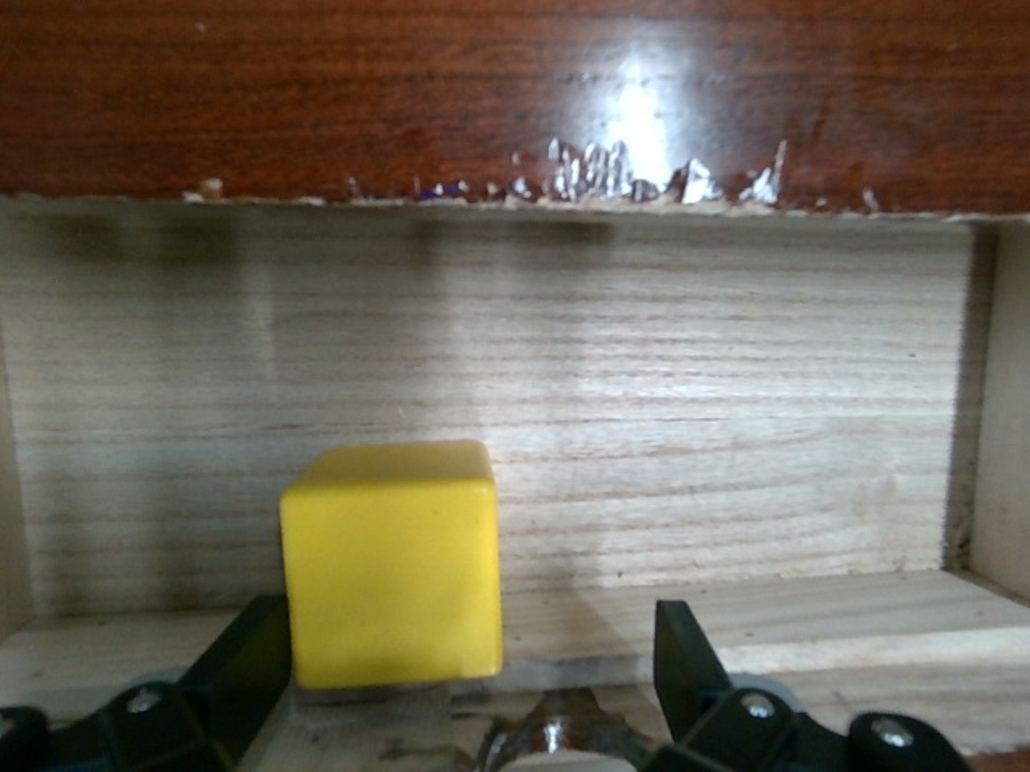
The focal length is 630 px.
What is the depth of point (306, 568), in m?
0.146
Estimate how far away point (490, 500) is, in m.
0.150
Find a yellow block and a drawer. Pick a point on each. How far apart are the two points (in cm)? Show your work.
Yellow block: at (390, 562), depth: about 14.8 cm
Drawer: at (646, 404), depth: about 19.4 cm
Gap in the image plane: about 7.9 cm
Depth gap = 19.4 - 14.8 = 4.6 cm
Distance = sqrt(gap in the image plane^2 + depth gap^2) = sqrt(7.9^2 + 4.6^2) = 9.1 cm
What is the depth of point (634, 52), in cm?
10.0
